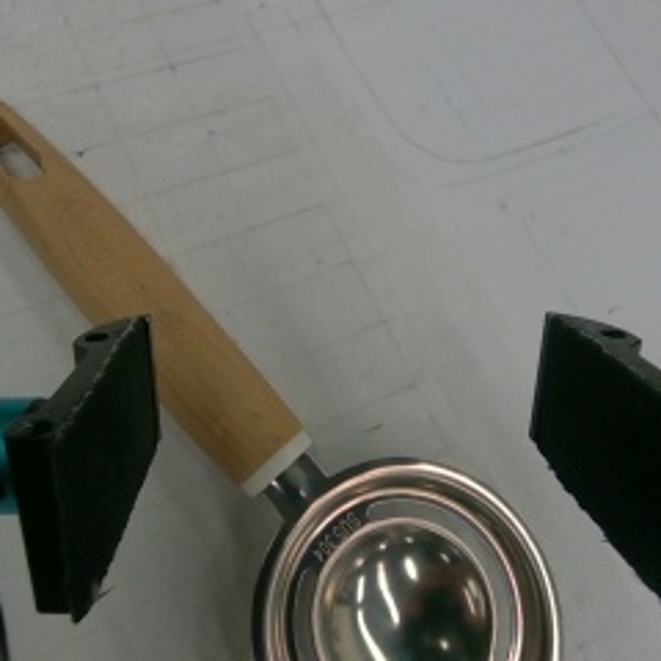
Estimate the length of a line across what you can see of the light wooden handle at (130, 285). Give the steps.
Actual size: about 2.1 cm
Endpoints: (92, 319), (161, 259)
Size in pixels = sqrt((161 - 92)^2 + (319 - 259)^2) = 91 px
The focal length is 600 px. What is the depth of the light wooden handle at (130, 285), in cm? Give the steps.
Depth = focal length * actual size / size in pixels = 600 * 2.1 / 91 = 13.8 cm
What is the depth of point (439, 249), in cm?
17.9
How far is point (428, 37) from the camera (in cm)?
20.3
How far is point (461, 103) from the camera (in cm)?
19.7
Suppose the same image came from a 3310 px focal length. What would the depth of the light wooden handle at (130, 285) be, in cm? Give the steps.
Depth = focal length * actual size / size in pixels = 3310 * 2.1 / 91 = 76.4 cm
